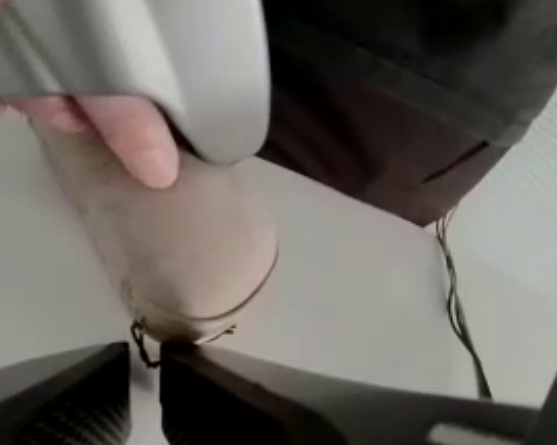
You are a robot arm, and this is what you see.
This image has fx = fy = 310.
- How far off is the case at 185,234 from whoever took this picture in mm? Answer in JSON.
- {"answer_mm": 90}
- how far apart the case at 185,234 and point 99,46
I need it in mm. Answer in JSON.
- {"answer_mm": 60}
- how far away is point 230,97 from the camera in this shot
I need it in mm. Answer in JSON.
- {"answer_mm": 94}
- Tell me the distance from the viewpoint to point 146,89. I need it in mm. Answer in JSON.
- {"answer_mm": 81}
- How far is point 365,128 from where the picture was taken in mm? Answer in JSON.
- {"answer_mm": 235}
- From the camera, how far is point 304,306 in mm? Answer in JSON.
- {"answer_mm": 165}
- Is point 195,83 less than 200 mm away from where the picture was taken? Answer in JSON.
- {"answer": true}
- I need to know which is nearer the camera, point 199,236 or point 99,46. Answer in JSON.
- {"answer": "point 99,46"}
